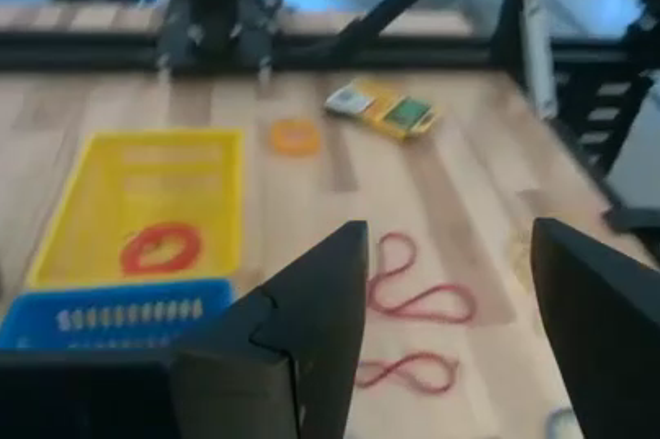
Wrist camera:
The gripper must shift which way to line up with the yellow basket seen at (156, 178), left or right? Left.
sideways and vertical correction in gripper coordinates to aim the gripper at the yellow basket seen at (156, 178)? 0.217 m to the left; 0.112 m down.
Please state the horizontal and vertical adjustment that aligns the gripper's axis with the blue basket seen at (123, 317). 0.175 m to the left; 0.138 m down.
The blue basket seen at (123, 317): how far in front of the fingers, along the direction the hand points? About 0.154 m.
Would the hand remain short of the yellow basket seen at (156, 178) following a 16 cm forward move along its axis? Yes.
